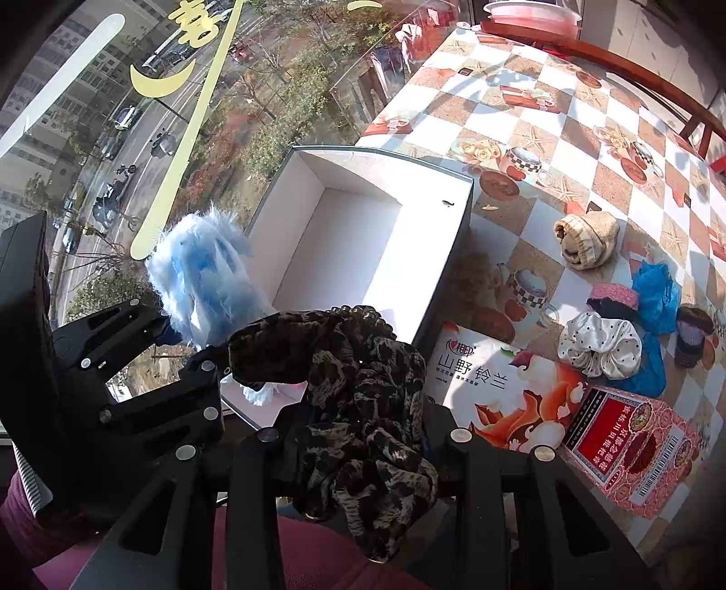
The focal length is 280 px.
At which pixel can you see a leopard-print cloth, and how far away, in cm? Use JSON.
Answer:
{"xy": [358, 386], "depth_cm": 9.0}

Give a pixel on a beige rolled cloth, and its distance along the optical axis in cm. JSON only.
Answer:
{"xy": [585, 238], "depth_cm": 21.8}

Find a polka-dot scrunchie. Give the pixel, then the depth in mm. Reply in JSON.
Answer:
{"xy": [598, 347], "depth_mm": 188}

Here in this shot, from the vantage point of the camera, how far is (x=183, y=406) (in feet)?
0.347

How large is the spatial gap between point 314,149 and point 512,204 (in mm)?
239

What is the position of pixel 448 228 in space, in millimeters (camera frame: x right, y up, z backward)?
(95, 94, -302)

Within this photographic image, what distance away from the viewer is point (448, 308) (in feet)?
0.979

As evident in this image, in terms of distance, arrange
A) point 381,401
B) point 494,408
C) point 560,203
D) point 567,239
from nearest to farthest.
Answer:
1. point 381,401
2. point 494,408
3. point 567,239
4. point 560,203

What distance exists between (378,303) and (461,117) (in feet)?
0.974

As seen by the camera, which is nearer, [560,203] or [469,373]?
[469,373]

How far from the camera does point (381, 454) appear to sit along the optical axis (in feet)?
0.233

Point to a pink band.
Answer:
[614, 294]

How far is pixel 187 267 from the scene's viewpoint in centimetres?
10.1

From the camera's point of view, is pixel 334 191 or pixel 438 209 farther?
pixel 334 191

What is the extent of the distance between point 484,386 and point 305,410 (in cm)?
17.7

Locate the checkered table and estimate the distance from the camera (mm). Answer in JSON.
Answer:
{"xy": [544, 122], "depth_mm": 277}

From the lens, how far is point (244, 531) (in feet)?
0.137

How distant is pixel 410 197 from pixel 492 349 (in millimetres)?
192

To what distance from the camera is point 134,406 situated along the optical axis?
0.295 feet

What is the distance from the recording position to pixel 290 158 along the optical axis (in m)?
0.274

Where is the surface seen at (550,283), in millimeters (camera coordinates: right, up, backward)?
(207, 30, -265)

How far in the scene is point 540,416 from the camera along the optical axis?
19.6cm
